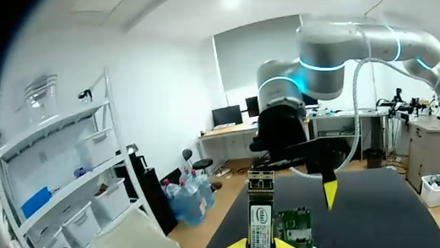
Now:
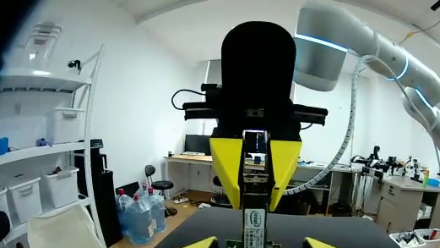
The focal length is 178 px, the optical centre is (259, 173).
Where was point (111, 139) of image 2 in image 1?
[142, 139]
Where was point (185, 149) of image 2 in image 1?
[215, 124]
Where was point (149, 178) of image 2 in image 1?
[189, 161]
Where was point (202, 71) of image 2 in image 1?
[209, 47]
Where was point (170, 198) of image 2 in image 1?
[212, 173]
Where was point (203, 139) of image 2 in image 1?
[229, 110]
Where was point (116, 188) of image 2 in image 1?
[160, 180]
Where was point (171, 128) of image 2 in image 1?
[197, 109]
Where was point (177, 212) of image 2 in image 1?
[222, 185]
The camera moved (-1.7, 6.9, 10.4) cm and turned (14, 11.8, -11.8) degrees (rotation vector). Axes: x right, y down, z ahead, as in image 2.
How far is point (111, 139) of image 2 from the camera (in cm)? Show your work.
In image 1: (142, 139)
Lens distortion: too large to triangulate
Estimated depth ≈ 148.7 cm
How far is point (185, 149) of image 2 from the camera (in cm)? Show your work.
In image 1: (215, 124)
Lens distortion: too large to triangulate
Estimated depth ≈ 315.4 cm
